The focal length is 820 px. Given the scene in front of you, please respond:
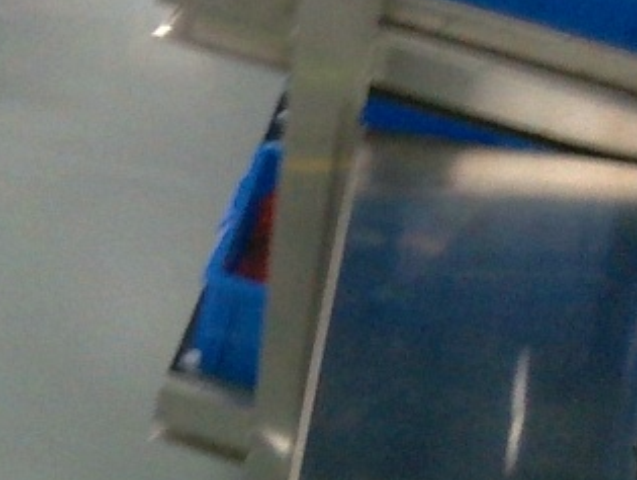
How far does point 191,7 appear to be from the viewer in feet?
2.324

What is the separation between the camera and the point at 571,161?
2.284 feet

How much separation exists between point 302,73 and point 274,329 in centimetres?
28.4

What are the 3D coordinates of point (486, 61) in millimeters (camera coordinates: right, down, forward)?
(135, -147, 689)

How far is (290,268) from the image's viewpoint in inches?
31.38

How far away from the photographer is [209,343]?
3.326ft

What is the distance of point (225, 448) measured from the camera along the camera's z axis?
1.043 metres

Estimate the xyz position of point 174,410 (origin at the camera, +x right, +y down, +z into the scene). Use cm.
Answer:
(-18.2, 21.3, 100.8)

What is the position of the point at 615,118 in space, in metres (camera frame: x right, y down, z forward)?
(0.242, -0.101, 0.704)

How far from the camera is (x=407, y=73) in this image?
69.4 cm

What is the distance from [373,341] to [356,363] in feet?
0.075

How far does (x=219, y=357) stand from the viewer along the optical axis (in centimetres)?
102.2

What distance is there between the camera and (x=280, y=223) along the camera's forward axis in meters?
0.768

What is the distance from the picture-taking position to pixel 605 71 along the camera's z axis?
28.26 inches
